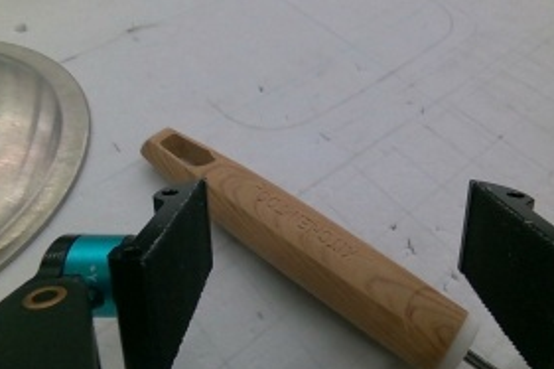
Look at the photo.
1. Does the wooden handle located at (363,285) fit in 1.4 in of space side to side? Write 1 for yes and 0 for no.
1
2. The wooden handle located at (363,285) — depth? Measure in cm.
11.5 cm.
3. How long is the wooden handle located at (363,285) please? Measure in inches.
4.5 in.
